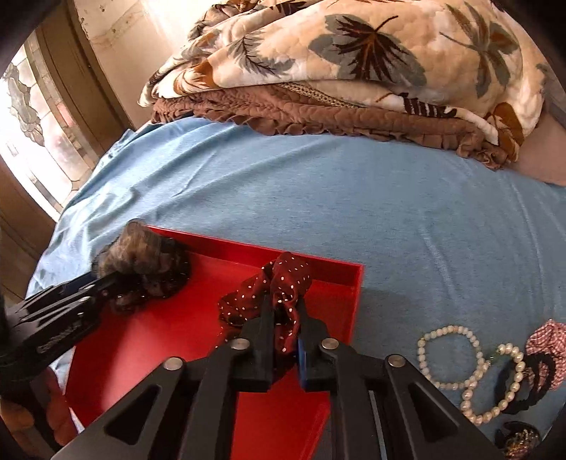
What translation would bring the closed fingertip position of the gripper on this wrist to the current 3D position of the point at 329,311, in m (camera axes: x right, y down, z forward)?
(0.036, 0.013, 0.023)

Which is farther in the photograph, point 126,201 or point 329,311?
point 126,201

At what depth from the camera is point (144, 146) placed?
0.372m

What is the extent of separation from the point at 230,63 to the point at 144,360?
393mm

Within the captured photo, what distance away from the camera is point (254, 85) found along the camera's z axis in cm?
27.9

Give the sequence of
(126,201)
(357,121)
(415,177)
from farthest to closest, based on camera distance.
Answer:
1. (126,201)
2. (357,121)
3. (415,177)

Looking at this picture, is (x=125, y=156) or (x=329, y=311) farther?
(x=125, y=156)

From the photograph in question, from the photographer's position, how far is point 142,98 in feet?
1.526

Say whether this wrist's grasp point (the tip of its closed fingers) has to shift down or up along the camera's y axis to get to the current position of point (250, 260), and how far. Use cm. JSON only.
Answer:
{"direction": "up", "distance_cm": 2.3}

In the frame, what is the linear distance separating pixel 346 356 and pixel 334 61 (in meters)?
0.289

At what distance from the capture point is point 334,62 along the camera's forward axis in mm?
186

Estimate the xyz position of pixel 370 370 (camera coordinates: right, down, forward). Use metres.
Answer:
(0.033, 0.045, 0.064)

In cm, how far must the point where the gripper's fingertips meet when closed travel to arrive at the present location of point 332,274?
4.5

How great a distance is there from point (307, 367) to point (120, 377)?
200 mm

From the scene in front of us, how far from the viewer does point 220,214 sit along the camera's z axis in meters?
0.232

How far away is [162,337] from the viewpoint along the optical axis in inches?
6.31

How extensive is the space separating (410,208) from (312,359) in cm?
18.4

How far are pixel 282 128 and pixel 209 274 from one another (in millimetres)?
253

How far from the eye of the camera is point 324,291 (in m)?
0.161

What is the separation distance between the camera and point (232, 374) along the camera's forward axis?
6.3cm

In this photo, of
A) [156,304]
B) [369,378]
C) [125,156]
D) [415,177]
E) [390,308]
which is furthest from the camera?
[125,156]

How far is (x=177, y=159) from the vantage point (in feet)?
1.013

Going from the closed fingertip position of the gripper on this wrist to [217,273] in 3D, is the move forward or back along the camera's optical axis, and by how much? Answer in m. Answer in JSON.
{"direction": "forward", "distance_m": 0.058}

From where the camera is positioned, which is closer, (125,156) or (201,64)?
(201,64)

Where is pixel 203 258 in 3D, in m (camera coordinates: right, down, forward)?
(-0.072, 0.014, 0.199)

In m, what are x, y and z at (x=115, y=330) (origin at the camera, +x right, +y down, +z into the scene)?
(-0.174, 0.091, 0.168)

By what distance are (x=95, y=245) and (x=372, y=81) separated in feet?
1.467
